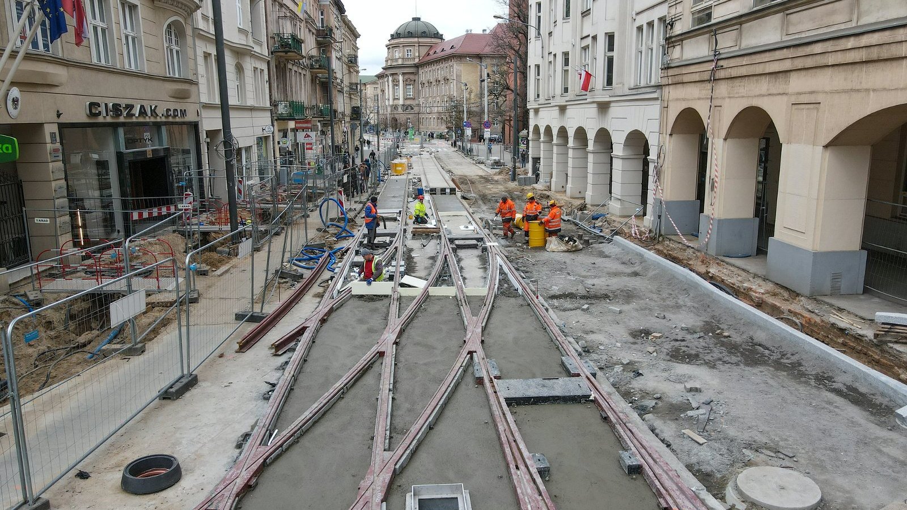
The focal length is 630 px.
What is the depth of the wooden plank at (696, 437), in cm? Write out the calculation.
Edge pixels: (682, 429), (705, 443)
Real size ≈ 32.5 cm
Apparent size = √((705 - 682)² + (443 - 429)²) = 27 px
Distance = focal length · real size / apparent size = 630 · 32.5 / 27 = 758.3 cm
